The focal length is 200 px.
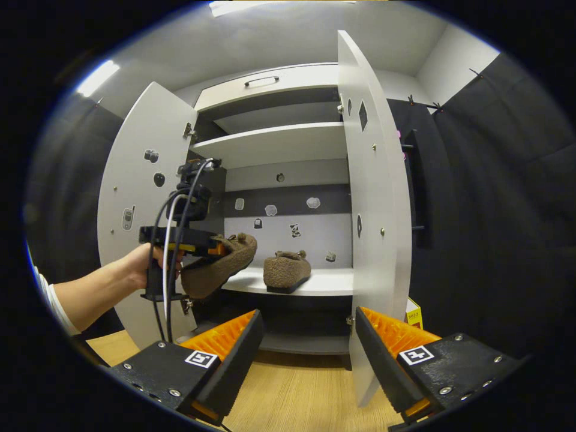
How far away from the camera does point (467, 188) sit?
621 millimetres

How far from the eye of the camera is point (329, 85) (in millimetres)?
444

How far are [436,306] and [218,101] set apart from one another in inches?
54.34

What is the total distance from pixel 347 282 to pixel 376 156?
1.262 feet

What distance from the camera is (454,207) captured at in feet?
2.216

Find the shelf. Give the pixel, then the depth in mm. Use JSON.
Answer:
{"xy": [329, 282], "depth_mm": 465}

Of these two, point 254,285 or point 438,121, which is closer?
point 254,285

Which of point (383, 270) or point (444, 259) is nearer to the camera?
point (383, 270)

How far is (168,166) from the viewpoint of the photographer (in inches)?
17.89

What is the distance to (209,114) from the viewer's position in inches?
23.41

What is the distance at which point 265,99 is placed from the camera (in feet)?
1.764

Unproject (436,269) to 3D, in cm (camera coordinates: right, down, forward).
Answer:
(69.4, 28.7, 66.7)

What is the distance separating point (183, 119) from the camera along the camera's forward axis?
485 mm

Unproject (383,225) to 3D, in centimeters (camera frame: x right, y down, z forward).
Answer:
(9.4, 1.0, 17.3)

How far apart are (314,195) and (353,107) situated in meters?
0.482

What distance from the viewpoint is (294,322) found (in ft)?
1.811

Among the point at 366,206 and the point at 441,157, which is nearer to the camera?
the point at 366,206

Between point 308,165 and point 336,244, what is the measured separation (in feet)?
1.224
